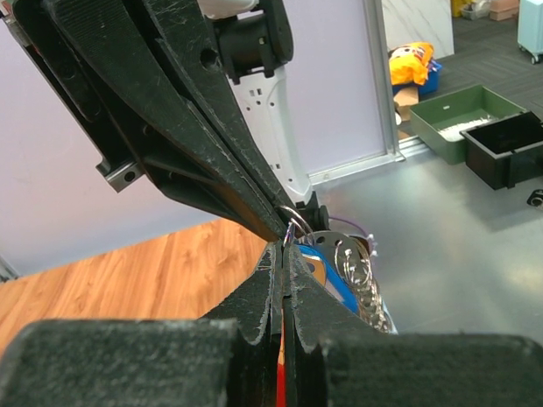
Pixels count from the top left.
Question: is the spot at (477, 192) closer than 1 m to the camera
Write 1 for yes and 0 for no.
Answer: 1

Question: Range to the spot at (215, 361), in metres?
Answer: Close to 0.031 m.

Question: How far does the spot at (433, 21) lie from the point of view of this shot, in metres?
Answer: Approximately 3.525 m.

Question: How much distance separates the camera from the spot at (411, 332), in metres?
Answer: Its depth is about 0.502 m.

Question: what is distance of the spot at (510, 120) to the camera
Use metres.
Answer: I'd estimate 0.715 m.

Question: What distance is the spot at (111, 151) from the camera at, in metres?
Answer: It's about 0.187 m away.

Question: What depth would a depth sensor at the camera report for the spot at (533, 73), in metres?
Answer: The camera is 2.885 m from the spot at (533, 73).

